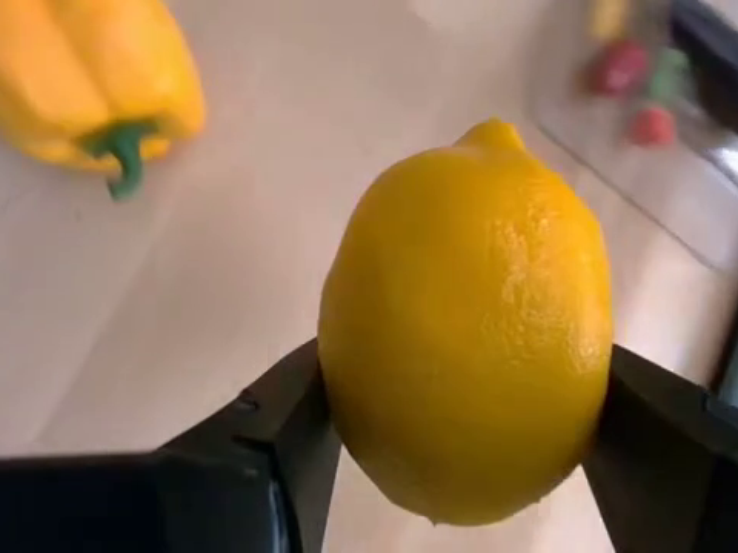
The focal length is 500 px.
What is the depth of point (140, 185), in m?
0.23
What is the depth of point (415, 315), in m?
0.07
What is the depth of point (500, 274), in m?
0.07
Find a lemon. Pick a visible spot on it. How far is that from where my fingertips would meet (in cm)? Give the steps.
Where the fingertips would meet: pixel (447, 363), depth ≈ 10.9 cm
Lemon: pixel (465, 324), depth ≈ 7.1 cm
Forward = object depth − fingertip depth = 7.1 − 10.9 = -3.8 cm
Right of the fingertips ≈ -0.1 cm
Down from the fingertips ≈ -1.2 cm
Distance = √(forward² + right² + down²) = √((-3.8)² + (-0.1)² + (-1.2)²) = 4.0 cm
